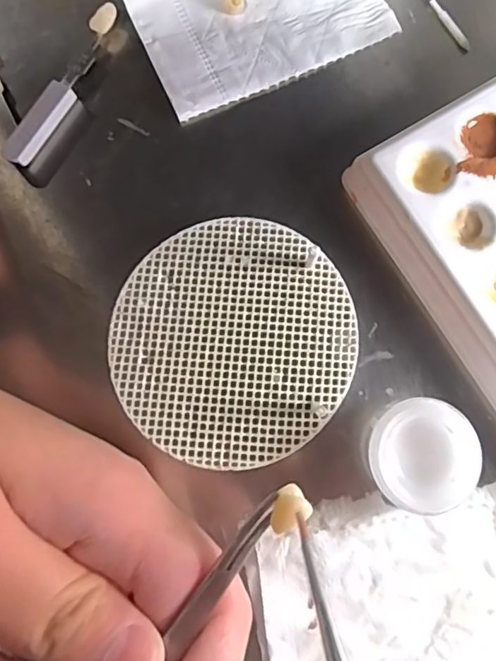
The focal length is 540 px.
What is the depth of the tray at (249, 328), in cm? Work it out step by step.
Endpoints: (234, 216), (232, 471)
Actual span ≈ 8.3 cm
Span in pixels = √((234 − 232)² + (471 − 216)²) = 255 px
Distance = focal length × actual span / span in pixels = 540 × 8.3 / 255 = 17.6 cm
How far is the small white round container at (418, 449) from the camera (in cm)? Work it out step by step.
Endpoints: (425, 397), (425, 515)
Actual span ≈ 3.6 cm
Span in pixels = 515 − 397 = 118 px
Distance = focal length × actual span / span in pixels = 540 × 3.6 / 118 = 16.5 cm
